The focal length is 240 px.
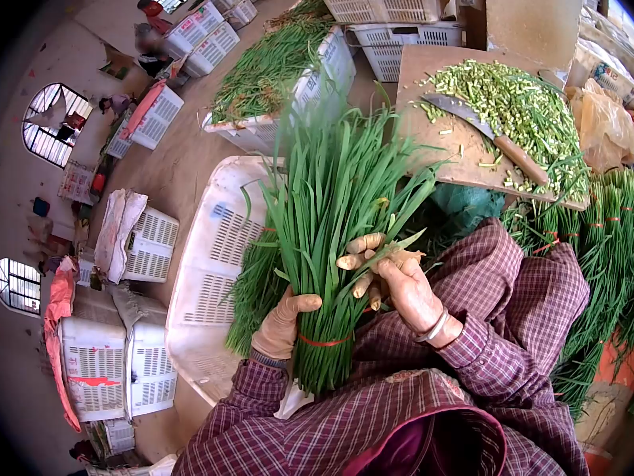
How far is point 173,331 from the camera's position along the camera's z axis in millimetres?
637

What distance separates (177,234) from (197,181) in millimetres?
341

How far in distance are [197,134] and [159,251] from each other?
89.5 centimetres

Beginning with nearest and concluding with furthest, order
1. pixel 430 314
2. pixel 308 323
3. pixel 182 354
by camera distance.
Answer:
pixel 430 314 → pixel 308 323 → pixel 182 354

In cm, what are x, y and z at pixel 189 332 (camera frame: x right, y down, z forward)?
(-42.9, 31.0, 68.7)

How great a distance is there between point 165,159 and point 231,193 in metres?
1.529

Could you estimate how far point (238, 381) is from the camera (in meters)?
0.326

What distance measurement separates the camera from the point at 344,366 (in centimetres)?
33.7

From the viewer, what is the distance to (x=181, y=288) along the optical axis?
655 millimetres

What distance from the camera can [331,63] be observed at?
777 mm

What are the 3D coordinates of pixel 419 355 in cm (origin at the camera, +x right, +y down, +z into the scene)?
(15.7, 18.2, 32.2)

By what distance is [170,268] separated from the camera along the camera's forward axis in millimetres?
1248

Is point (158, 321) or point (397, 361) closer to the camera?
point (397, 361)

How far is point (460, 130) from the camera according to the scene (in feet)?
1.225

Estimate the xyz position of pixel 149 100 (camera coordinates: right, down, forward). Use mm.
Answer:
(-1647, -1322, 1661)

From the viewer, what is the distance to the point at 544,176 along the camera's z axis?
0.871ft

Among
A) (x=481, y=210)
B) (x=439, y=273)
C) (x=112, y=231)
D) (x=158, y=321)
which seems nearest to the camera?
(x=439, y=273)

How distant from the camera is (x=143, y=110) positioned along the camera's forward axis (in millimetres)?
1657

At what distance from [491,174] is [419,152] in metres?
0.141

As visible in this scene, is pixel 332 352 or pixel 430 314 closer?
pixel 430 314

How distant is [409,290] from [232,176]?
2.252ft

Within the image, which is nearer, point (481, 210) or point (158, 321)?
point (481, 210)

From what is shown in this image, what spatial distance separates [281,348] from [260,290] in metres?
0.399
